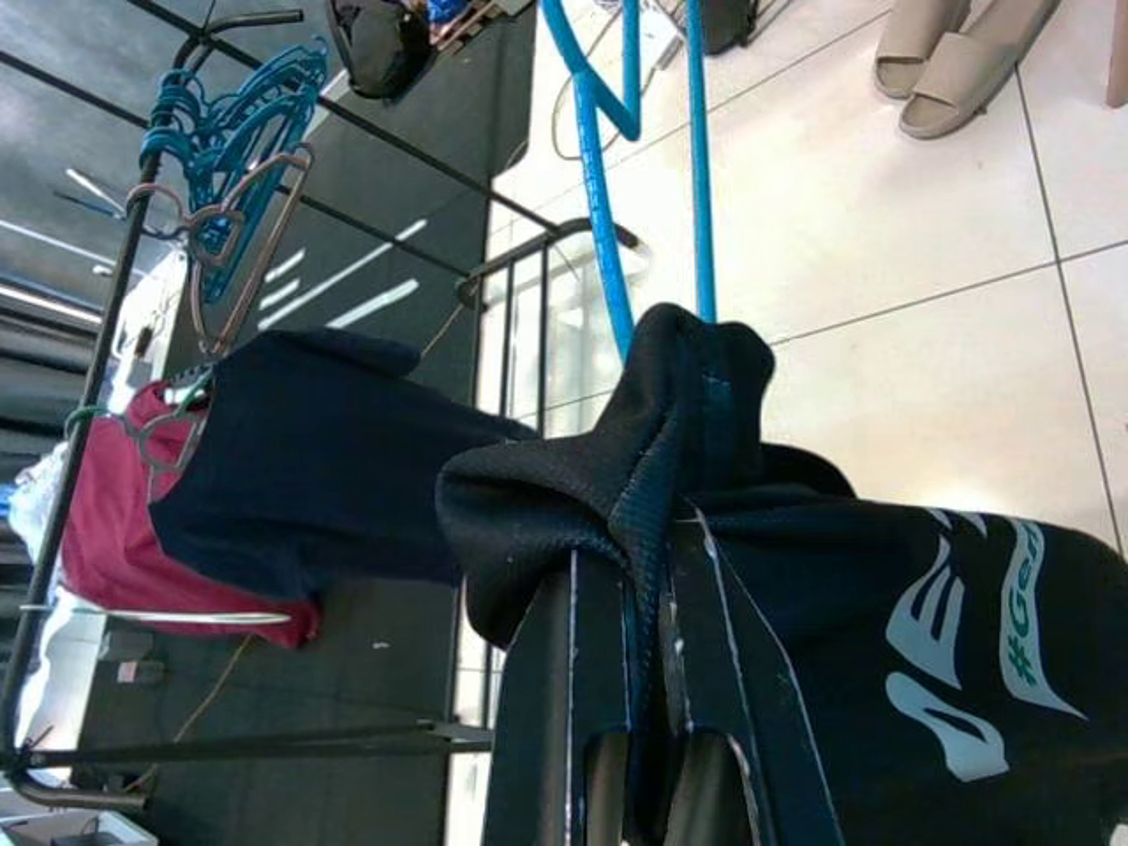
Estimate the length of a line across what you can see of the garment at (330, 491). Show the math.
True size ≈ 38.0 cm
Opposite edges: (282, 596), (399, 346)
Apparent size = √((399 − 282)² + (596 − 346)²) = 276 px
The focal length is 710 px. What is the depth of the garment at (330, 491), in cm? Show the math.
Depth = focal length × true size / apparent size = 710 × 38.0 / 276 = 97.8 cm
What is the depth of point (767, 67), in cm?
136.4
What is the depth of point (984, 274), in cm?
97.9
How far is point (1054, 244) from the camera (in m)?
0.926
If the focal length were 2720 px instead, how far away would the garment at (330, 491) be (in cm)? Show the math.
Depth = focal length × true size / apparent size = 2720 × 38.0 / 276 = 374.5 cm
